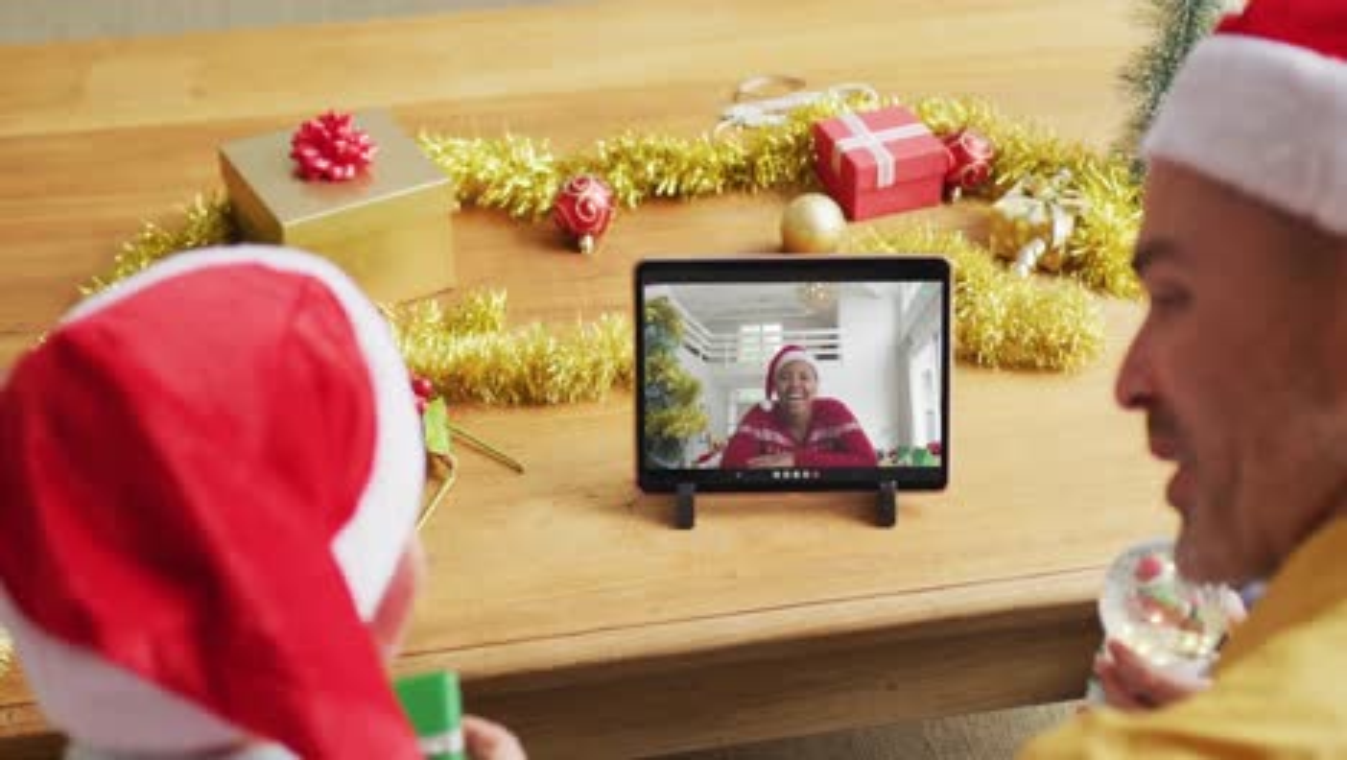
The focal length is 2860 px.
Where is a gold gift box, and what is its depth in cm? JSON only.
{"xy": [352, 211], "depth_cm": 247.0}
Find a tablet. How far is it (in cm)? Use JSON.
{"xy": [792, 372], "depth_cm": 235.0}
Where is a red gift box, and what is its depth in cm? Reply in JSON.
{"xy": [879, 162], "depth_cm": 263.6}
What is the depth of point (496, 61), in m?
2.895
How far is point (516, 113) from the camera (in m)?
2.804
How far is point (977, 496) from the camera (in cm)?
235.9
